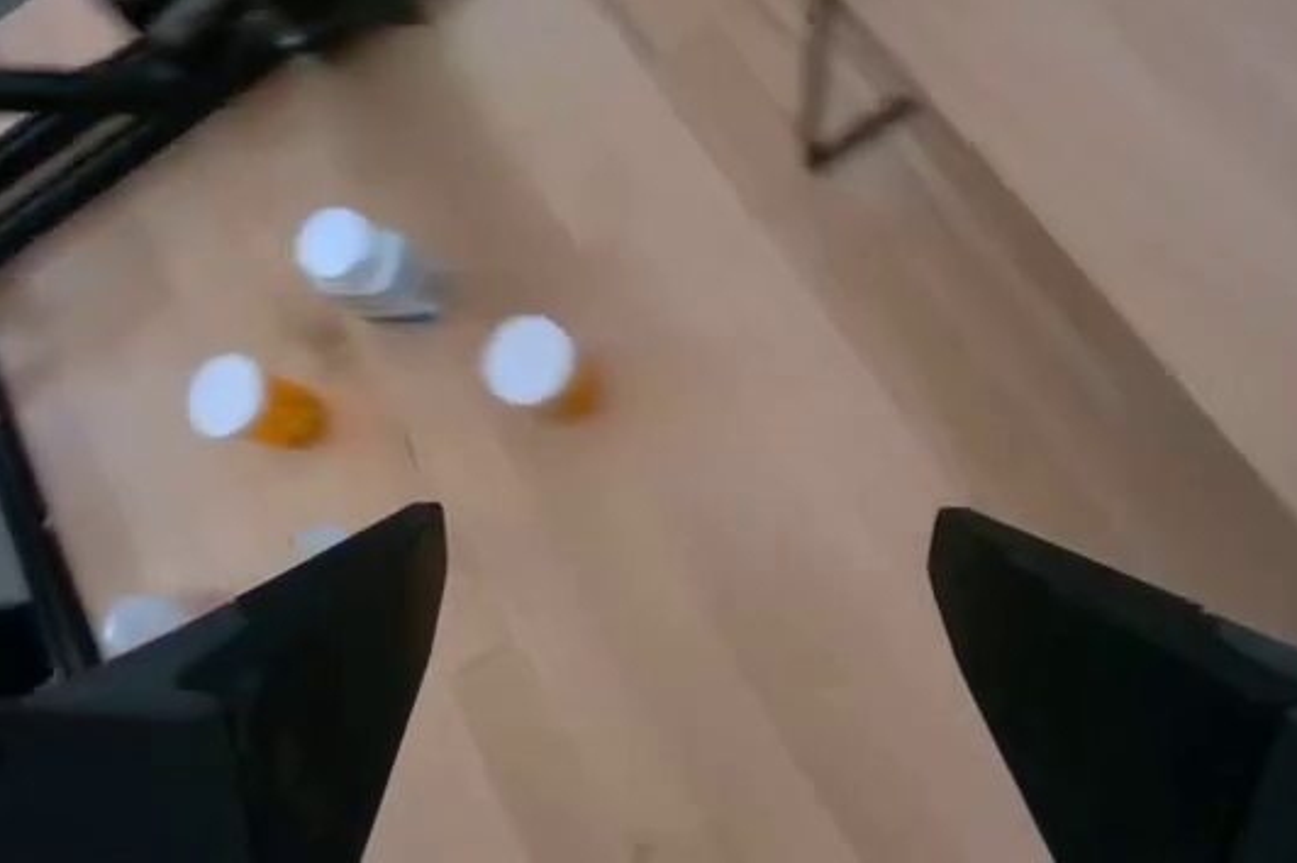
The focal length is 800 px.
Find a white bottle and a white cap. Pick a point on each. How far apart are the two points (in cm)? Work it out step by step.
White bottle: at (357, 257), depth ≈ 40.1 cm
White cap: at (530, 352), depth ≈ 39.0 cm
Difference in the image plane ≈ 10.2 cm
Depth difference = 40.1 - 39.0 = 1.1 cm
Distance = sqrt(difference in the image plane^2 + depth difference^2) = sqrt(10.2^2 + 1.1^2) = 10.3 cm
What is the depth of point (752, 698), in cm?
39.8
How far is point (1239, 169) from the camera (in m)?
0.263
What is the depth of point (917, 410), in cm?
41.0
